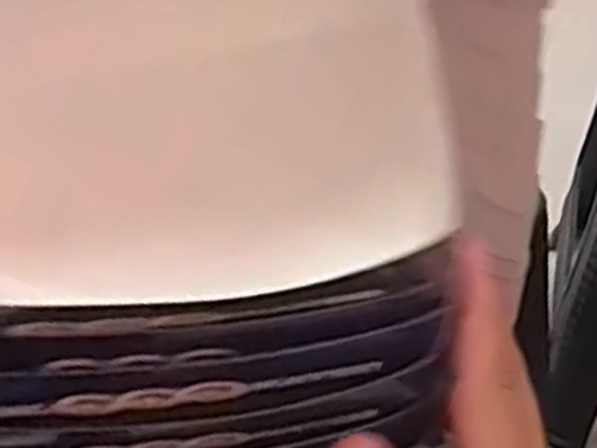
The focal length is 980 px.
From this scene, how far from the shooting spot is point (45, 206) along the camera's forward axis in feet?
1.14

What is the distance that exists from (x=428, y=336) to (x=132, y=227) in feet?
0.38

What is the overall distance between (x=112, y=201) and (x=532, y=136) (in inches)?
6.71

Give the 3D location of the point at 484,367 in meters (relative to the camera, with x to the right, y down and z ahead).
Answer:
(0.057, 0.044, 0.296)

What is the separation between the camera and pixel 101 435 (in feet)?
1.03

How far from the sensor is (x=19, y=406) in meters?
0.30

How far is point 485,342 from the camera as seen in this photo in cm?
29.8

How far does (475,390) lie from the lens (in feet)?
0.97

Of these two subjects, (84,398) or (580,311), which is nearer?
(84,398)

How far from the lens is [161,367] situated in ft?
0.95

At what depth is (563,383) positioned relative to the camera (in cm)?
100.5

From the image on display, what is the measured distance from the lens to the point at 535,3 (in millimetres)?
342

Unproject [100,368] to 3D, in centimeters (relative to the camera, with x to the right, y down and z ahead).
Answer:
(-5.6, 4.1, 28.8)

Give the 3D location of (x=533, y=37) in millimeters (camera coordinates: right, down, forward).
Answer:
(89, -70, 359)

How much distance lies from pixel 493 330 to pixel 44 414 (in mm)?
137

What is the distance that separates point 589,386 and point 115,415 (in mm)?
802

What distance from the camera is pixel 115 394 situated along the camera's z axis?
301mm

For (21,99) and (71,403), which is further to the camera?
(21,99)

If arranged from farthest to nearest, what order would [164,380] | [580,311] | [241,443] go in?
[580,311]
[241,443]
[164,380]

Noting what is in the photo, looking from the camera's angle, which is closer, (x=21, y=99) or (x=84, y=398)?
(x=84, y=398)

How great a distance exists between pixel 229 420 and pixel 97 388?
1.74 inches

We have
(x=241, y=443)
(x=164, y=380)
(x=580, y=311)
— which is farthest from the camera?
(x=580, y=311)

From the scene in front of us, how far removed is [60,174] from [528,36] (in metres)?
0.17
